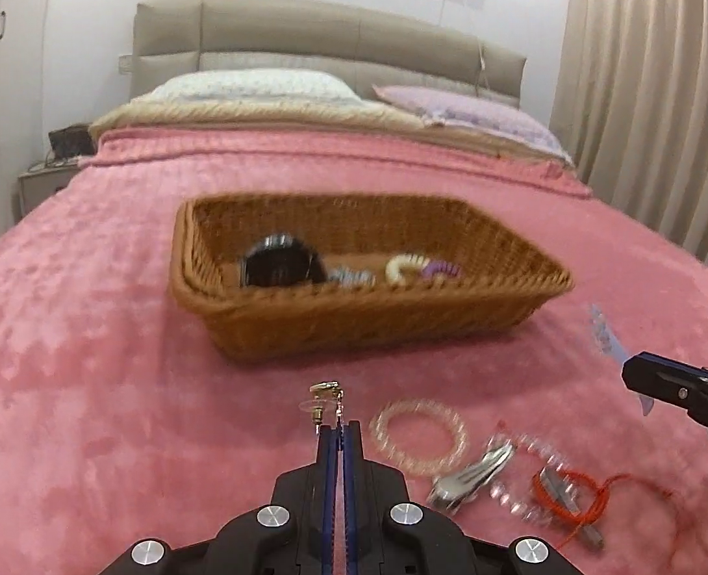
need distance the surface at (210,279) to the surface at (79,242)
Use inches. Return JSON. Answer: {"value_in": 9.3}
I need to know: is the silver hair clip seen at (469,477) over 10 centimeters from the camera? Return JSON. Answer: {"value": true}
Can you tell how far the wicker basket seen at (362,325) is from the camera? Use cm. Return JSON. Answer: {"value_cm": 24.0}
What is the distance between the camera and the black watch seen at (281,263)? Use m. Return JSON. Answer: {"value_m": 0.268}
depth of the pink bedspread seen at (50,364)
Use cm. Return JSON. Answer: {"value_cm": 20.1}
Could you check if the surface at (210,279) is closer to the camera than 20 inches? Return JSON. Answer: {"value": true}
